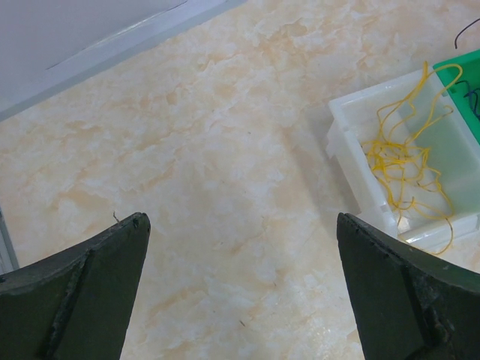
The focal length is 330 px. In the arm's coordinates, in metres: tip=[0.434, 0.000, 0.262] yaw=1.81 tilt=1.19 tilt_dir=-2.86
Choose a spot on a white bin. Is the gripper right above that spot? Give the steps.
White bin: pixel (469, 179)
Where the gripper would land: (264, 260)
Offset right in the picture ≈ 0.212 m
Offset up in the picture ≈ 0.074 m
Picture right, in the arm's axes = (cos(yaw), sin(yaw)) = (cos(1.81), sin(1.81)) = (-0.237, 0.972)
Picture up, in the arm's axes = (-sin(yaw), cos(yaw)) = (-0.972, -0.237)
Move = offset right * picture right + offset up * picture up = 0.212 * (-0.237, 0.972) + 0.074 * (-0.972, -0.237) = (-0.122, 0.189) m
Target = tip + move = (0.434, 0.000) + (-0.122, 0.189) = (0.312, 0.189) m
Distance to move = sqrt((-0.122)^2 + 0.189^2) = 0.225 m
Lined up (within 0.02 m)? 0.225 >= 0.02, so no
